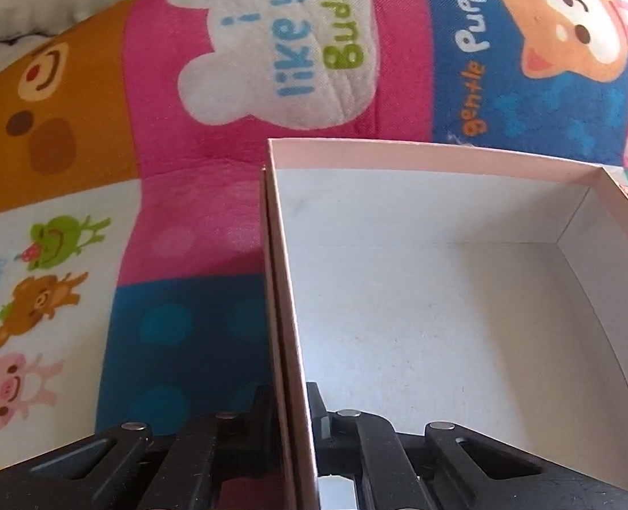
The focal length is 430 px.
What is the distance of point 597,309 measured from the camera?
0.652ft

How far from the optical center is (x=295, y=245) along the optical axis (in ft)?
0.682

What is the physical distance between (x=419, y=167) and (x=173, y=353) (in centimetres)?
13.9

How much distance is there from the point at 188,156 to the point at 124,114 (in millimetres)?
51

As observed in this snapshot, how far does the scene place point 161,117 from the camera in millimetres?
248

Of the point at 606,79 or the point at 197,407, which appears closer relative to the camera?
the point at 197,407

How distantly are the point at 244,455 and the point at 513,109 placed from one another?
28.9cm

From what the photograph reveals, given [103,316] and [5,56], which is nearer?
[103,316]

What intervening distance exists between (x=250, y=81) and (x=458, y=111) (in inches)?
5.51

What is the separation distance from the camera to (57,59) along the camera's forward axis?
234 millimetres

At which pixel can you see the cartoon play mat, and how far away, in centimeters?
(53, 155), 23.6 centimeters

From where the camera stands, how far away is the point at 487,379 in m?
0.169

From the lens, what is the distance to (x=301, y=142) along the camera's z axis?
0.177 metres

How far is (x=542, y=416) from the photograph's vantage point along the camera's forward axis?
0.159 m

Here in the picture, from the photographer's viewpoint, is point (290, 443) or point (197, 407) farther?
point (197, 407)

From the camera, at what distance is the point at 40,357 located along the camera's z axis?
0.568 feet

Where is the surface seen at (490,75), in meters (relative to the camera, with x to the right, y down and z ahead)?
(0.125, -0.128, 0.264)

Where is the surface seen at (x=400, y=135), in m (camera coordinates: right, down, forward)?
(0.058, -0.081, 0.274)
